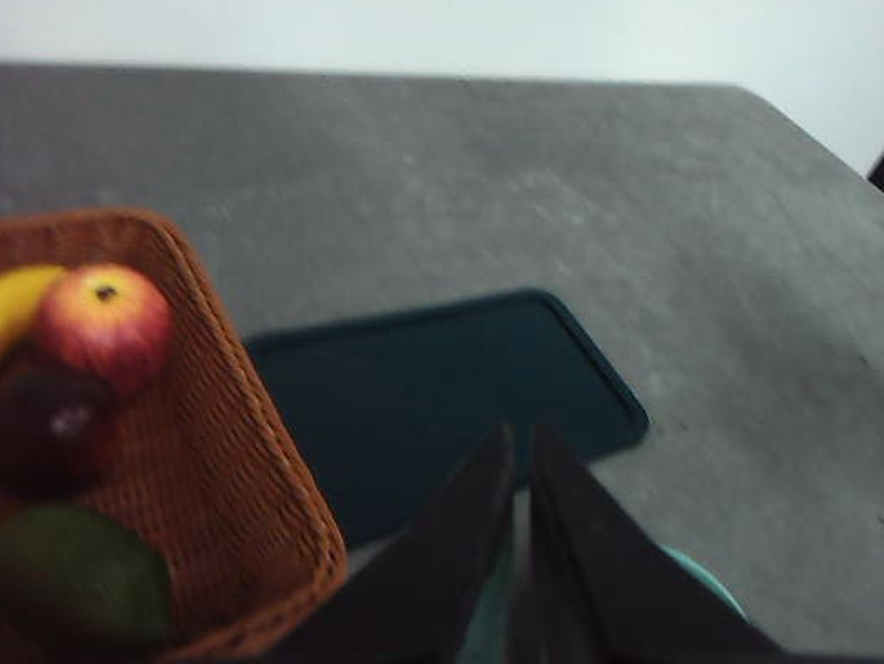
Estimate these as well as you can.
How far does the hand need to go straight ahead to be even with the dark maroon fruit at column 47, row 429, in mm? 202
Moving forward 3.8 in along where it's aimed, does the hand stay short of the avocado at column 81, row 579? yes
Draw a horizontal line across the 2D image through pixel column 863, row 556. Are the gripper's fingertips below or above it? above
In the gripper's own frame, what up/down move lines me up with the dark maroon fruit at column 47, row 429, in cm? 12.6 down
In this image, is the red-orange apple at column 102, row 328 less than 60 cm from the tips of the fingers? yes
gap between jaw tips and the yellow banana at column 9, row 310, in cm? 40.2
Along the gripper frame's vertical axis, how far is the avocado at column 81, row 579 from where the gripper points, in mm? 168 down
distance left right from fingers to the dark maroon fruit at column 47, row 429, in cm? 22.3 left
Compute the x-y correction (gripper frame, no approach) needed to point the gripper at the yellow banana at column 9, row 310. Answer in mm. 279 left / 97 down
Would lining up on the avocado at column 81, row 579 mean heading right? no
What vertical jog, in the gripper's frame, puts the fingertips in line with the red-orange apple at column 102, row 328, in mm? 99 down
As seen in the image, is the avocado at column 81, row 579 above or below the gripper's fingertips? below
